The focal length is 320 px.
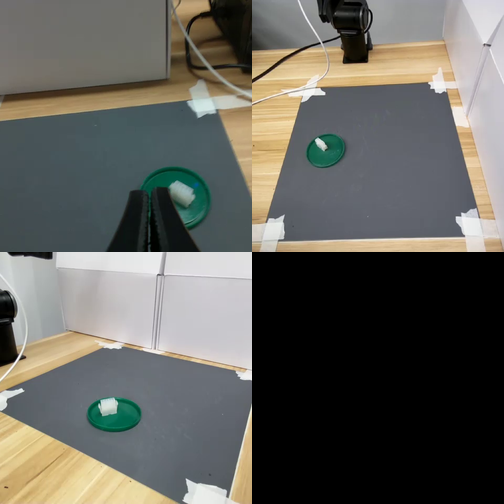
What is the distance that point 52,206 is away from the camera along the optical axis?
0.400 m

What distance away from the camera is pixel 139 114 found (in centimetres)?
50.3

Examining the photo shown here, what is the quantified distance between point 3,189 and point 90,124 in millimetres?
153

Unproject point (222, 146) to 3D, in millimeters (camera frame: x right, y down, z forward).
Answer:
(132, 28, 435)

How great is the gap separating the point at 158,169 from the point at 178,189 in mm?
47

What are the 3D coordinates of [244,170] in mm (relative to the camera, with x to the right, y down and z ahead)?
(152, 56, 407)

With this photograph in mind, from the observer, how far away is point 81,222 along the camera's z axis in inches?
14.90

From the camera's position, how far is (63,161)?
0.451m

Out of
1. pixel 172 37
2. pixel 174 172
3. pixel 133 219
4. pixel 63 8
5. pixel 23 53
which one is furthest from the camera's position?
pixel 172 37

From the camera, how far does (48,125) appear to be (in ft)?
1.678

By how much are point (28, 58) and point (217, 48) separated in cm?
35.4

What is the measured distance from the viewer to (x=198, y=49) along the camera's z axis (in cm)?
62.8

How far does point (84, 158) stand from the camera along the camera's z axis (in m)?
0.449

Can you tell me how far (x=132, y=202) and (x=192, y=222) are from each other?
0.742 ft

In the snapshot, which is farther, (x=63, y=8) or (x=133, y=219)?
(x=63, y=8)

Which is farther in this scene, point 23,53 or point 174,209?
point 23,53

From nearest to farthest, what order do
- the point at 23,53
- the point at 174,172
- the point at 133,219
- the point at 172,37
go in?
the point at 133,219
the point at 174,172
the point at 23,53
the point at 172,37

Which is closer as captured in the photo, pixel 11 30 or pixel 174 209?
pixel 174 209

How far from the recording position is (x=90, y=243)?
0.359 m

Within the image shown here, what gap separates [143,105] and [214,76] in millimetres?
142

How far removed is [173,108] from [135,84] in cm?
9.8

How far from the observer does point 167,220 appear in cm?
14.2

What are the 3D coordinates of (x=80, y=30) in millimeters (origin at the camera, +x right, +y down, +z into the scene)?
(-71, -148, 501)
